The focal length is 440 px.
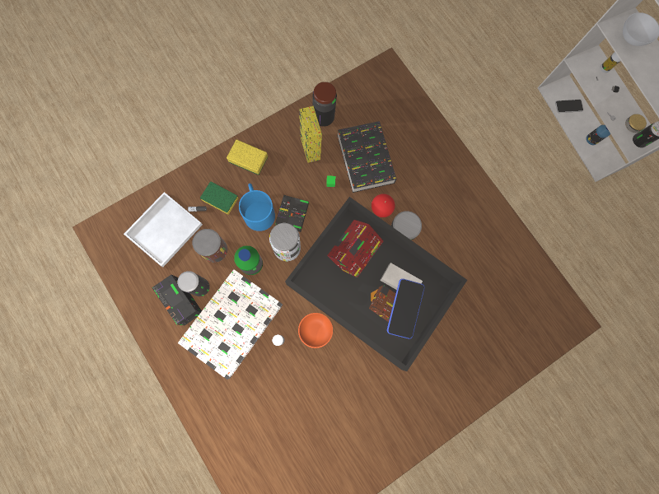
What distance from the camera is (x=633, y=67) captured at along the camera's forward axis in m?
1.890

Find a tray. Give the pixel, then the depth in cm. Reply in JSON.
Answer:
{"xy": [163, 229], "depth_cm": 126.2}

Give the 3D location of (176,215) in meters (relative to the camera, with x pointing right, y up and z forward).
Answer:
(-0.447, 0.093, 1.272)

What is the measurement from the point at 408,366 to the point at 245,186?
2.278ft

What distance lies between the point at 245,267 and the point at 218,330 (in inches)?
7.73

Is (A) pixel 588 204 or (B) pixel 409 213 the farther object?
(A) pixel 588 204

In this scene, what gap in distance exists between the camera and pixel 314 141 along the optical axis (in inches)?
46.97

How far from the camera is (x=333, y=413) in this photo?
46.47 inches

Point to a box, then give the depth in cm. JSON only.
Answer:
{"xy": [292, 212], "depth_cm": 126.3}

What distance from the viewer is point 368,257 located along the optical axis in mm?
1214

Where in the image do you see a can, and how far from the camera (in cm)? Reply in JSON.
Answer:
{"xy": [408, 224], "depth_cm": 126.4}

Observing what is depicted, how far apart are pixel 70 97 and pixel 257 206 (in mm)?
1675

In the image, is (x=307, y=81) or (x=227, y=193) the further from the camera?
(x=307, y=81)

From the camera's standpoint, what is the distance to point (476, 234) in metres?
1.303

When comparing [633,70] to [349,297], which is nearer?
[349,297]

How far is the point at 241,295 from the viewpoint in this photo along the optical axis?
1207 millimetres

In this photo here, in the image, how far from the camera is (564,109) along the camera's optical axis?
2.396 m

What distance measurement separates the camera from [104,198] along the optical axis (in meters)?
2.195

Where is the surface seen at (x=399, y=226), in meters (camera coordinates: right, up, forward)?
(0.202, 0.058, 1.261)

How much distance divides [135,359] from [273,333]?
1.153 meters

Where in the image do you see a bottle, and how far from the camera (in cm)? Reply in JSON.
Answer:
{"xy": [248, 260], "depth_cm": 113.3}
